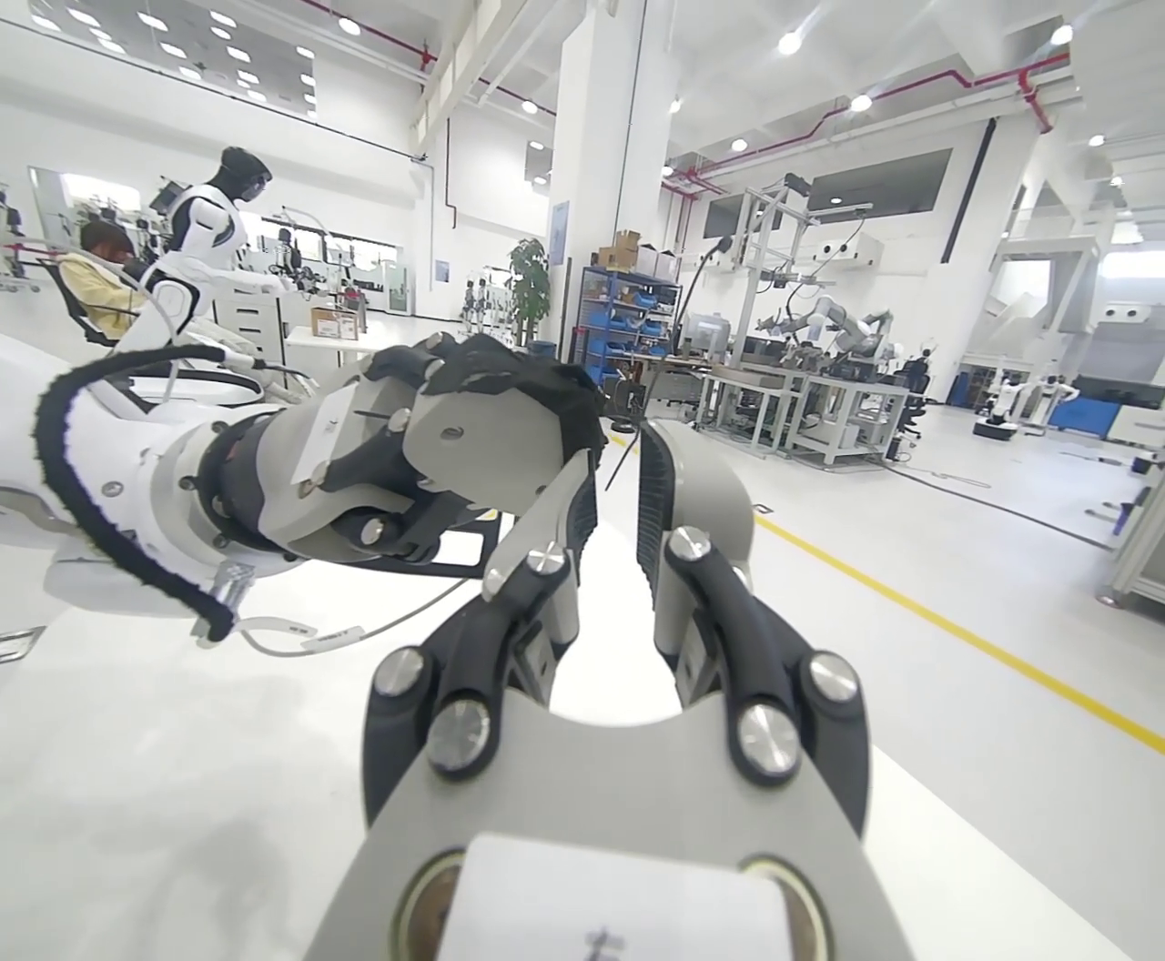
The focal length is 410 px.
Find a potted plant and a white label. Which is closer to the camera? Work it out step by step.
Potted plant: pixel (528, 258), depth: about 530.8 cm
White label: pixel (528, 899), depth: about 4.2 cm
Compare the depths: 4.2 < 530.8
Closer: white label
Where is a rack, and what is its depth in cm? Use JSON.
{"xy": [624, 311], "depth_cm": 508.5}
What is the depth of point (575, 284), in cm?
500.3
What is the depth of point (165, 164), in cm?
457.9
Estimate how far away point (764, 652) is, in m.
0.065
